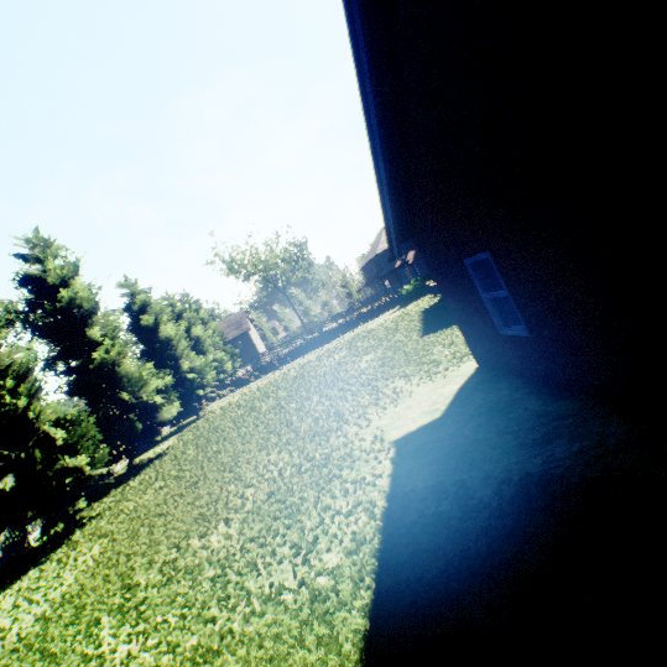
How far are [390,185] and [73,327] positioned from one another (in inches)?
757

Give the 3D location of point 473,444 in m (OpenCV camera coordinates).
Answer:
(2.11, 1.69, 6.11)

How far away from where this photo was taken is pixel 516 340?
730cm

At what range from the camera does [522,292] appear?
20.7 ft

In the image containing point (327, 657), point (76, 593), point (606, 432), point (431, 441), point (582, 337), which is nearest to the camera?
point (327, 657)

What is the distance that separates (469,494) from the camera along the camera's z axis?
196 inches

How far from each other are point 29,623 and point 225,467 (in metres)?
5.37

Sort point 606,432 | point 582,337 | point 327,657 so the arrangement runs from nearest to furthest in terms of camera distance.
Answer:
1. point 327,657
2. point 606,432
3. point 582,337

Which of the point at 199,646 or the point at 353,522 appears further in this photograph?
the point at 353,522

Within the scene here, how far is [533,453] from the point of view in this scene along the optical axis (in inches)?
204

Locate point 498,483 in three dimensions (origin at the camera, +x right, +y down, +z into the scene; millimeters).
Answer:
(1971, 1805, 4855)

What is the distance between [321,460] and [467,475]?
12.2ft

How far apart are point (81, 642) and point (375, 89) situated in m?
9.93

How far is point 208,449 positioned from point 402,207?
39.3ft

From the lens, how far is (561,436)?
526 cm

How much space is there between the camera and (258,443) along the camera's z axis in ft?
41.3

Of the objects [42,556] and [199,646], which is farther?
[42,556]

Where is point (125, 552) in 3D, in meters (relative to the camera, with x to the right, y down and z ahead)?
(-4.78, 5.03, 8.82)

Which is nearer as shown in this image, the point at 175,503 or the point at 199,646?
the point at 199,646

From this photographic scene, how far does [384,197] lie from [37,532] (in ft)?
59.2

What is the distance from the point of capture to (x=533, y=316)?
6.35 metres

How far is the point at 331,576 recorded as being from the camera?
4726 mm

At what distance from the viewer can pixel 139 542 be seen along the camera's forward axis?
884cm
